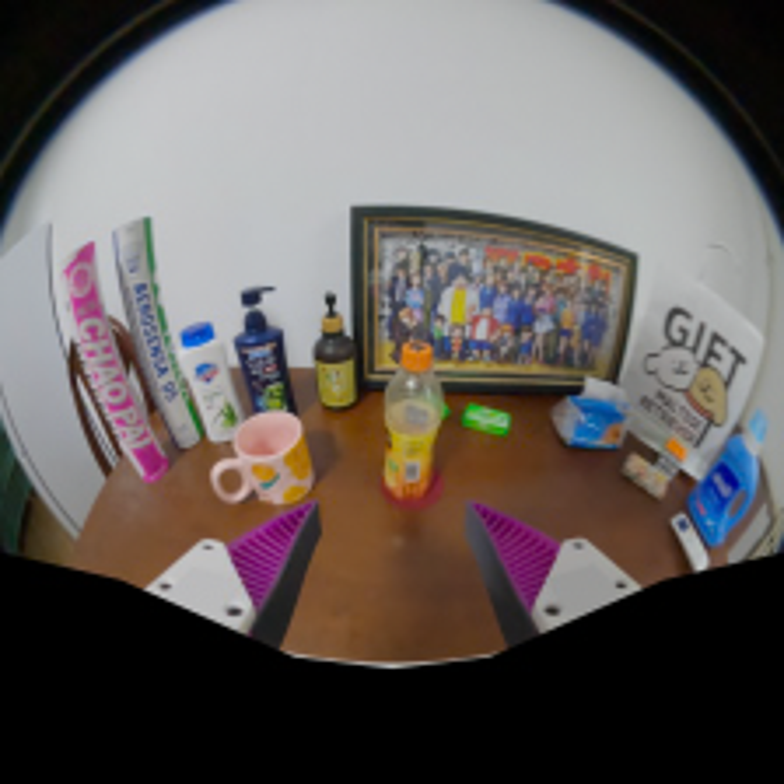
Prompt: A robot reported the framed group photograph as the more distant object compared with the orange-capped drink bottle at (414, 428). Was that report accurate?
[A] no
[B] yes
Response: B

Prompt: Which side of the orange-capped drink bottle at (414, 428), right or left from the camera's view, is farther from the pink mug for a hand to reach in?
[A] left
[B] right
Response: B

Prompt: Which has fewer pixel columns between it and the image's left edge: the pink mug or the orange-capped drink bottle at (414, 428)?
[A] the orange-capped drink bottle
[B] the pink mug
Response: B

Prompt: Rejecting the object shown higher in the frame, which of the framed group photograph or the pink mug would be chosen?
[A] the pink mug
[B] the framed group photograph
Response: A

